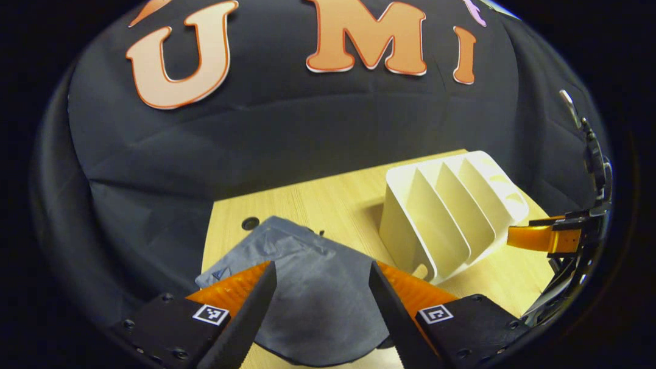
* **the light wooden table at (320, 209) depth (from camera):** 0.547 metres
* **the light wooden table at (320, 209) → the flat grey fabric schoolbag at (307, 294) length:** 0.282 metres
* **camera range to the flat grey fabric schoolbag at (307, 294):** 0.314 metres
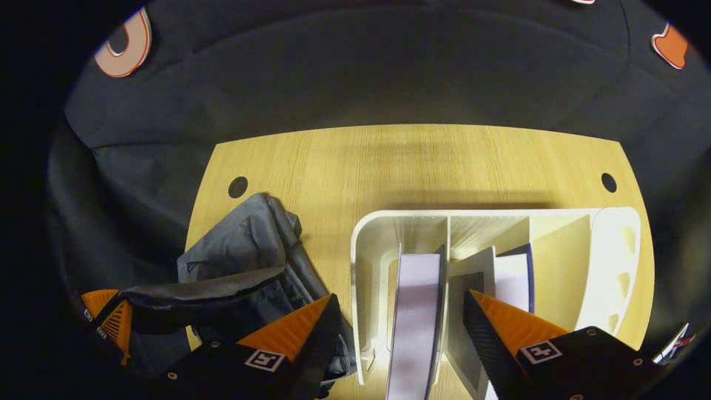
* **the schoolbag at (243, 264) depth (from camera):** 0.353 metres
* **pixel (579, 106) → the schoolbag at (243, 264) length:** 0.680 metres
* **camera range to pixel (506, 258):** 0.125 metres
